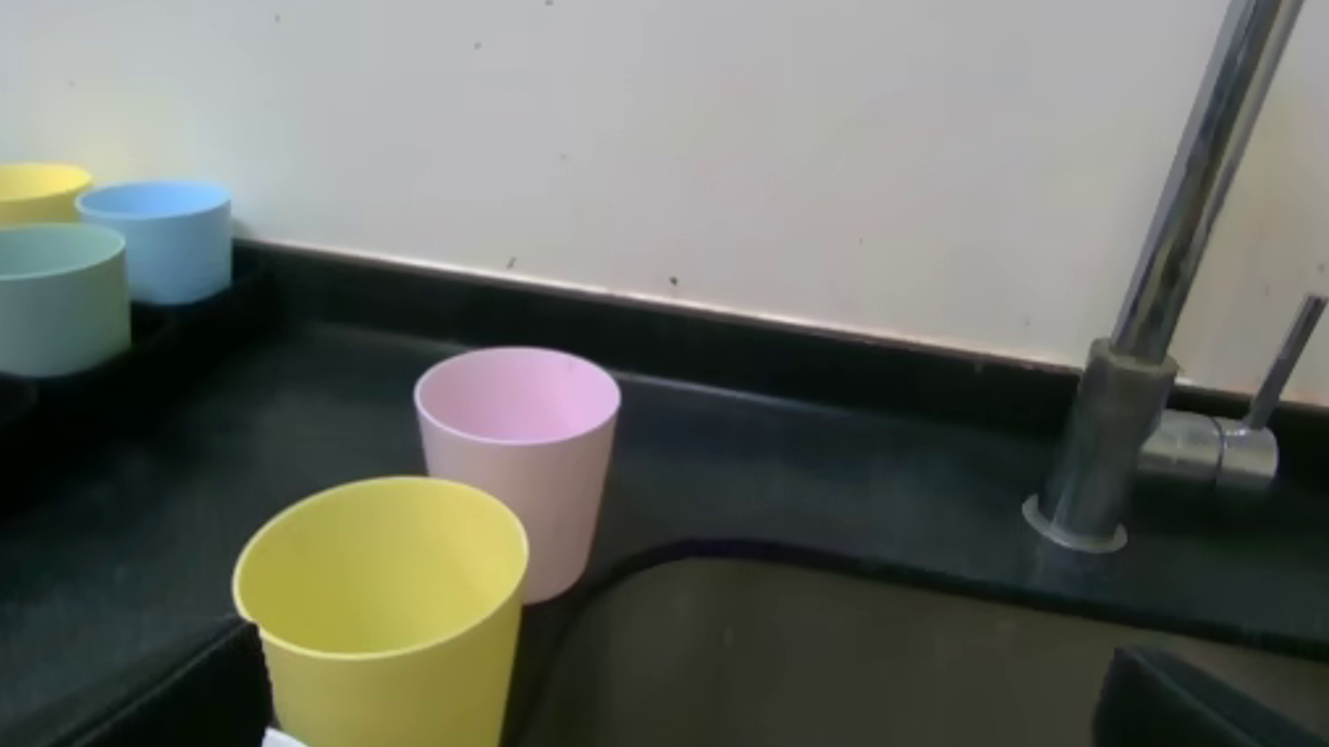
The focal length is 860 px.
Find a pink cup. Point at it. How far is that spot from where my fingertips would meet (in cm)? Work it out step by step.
Where the fingertips would meet: at (692, 646), depth ≈ 9.9 cm
Pink cup: at (517, 404), depth ≈ 35.2 cm
Ahead = object depth - fingertip depth = 35.2 - 9.9 = 25.3 cm
Right of the fingertips ≈ -7.1 cm
Down from the fingertips ≈ -2.1 cm
Total distance = √(ahead² + right² + down²) = √(25.3² + (-7.1)² + (-2.1)²) = 26.4 cm
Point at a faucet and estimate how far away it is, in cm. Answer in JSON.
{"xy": [1128, 439], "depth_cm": 38.1}
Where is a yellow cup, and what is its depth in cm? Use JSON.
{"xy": [22, 192], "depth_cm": 48.3}
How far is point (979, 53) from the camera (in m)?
0.439
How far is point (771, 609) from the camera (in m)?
0.360
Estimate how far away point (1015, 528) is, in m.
0.416
